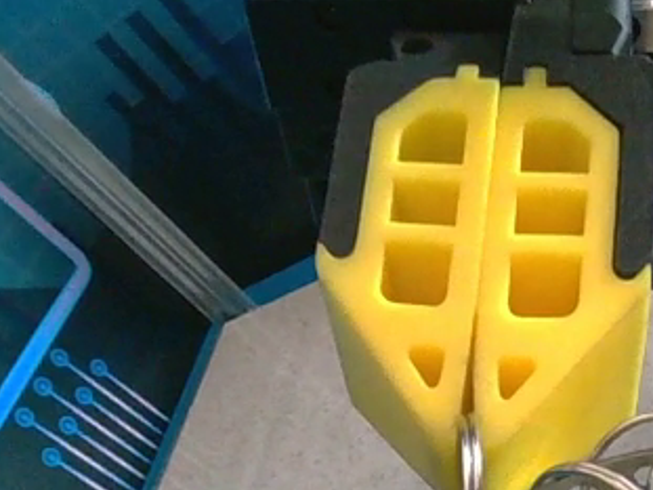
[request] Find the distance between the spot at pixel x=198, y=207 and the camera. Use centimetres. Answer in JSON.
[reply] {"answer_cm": 94.8}
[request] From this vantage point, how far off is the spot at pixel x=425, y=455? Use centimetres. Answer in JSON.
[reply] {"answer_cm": 11.3}
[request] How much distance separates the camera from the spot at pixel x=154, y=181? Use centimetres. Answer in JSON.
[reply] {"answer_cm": 93.6}
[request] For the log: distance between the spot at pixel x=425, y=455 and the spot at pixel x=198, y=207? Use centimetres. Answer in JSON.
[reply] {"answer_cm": 85.1}
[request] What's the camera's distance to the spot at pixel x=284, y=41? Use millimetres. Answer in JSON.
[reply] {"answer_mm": 163}
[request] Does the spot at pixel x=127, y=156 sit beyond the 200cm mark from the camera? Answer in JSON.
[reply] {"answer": false}
